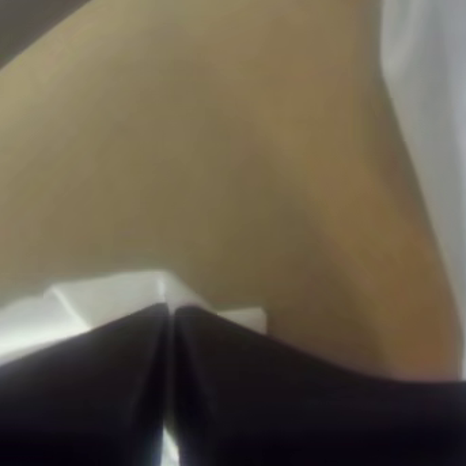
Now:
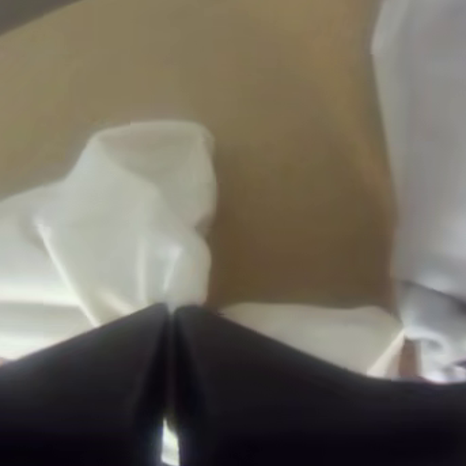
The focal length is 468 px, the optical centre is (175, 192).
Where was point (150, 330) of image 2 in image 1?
on the gripper
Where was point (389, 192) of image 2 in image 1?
[434, 274]
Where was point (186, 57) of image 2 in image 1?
[125, 135]
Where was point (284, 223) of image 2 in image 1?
[302, 339]
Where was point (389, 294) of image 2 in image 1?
hidden
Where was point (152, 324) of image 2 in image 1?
on the gripper
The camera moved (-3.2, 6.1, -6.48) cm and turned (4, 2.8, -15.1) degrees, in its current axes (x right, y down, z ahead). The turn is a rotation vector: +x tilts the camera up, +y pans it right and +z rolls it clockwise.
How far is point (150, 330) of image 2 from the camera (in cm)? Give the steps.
Match in image 1: it moves with the camera, so can't triangulate
Estimated depth: about 7.8 cm
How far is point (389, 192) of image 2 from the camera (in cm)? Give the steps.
Match in image 1: (434, 274)
Lens distortion: too large to triangulate
Estimated depth: about 21.1 cm
